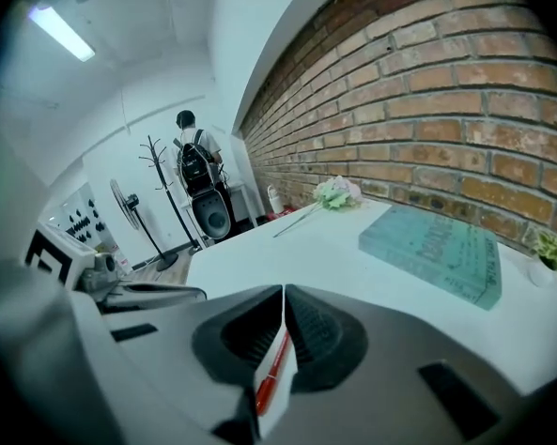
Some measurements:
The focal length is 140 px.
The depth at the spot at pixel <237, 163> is 1920 mm.
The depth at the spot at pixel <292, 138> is 725 mm.
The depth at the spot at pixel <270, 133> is 959 mm.
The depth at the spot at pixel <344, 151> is 455 mm.
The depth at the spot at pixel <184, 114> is 1061 mm.
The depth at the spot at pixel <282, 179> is 1097 mm.
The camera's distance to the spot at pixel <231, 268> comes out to 312 mm.
